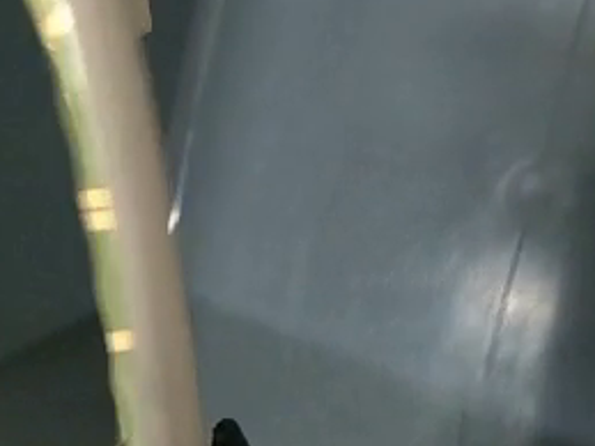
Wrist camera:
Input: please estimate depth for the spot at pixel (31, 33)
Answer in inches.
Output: About 18.0 inches.
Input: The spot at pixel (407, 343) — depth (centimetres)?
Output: Approximately 38.6 centimetres.
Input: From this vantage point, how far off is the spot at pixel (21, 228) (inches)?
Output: Depth: 18.5 inches.
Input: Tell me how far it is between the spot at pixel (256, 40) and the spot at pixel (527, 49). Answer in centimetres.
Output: It's about 16.4 centimetres.
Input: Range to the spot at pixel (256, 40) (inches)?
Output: It's 19.1 inches away.
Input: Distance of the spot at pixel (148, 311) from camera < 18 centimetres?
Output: Yes
